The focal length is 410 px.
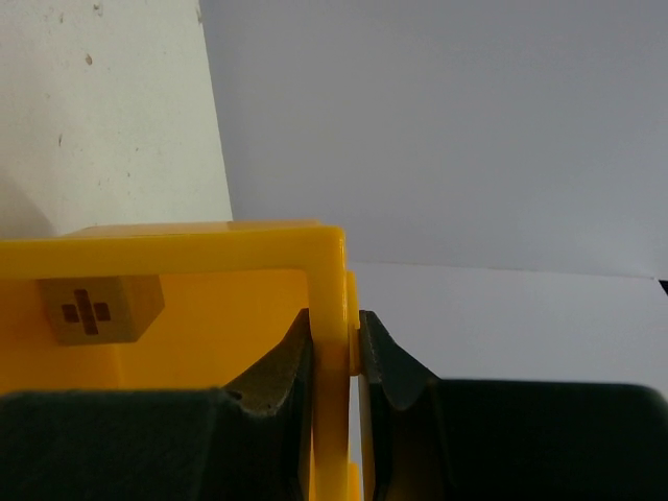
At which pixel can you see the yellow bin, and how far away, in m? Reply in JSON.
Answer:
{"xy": [261, 245], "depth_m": 0.103}

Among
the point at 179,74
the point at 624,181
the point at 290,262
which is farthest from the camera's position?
the point at 624,181

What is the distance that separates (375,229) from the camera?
70.5 centimetres

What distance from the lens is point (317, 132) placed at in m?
0.56

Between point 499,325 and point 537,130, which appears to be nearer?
point 537,130

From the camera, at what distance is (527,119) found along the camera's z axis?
55.4cm

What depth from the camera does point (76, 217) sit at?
16.1 cm

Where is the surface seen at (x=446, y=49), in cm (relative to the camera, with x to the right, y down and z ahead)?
(12.2, -24.5, 48.1)

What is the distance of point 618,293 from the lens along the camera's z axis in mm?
806

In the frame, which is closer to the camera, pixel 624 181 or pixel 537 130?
pixel 537 130

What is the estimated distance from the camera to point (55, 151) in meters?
0.14

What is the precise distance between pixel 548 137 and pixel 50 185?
0.60 meters

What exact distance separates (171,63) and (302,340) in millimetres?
228

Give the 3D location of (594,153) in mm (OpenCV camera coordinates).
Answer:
(372, -152, 599)

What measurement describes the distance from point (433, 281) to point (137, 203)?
2.055 ft

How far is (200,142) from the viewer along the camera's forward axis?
345 mm

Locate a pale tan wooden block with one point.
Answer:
(100, 309)

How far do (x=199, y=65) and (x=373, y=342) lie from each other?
29.9 cm

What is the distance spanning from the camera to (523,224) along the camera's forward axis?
70.7 centimetres
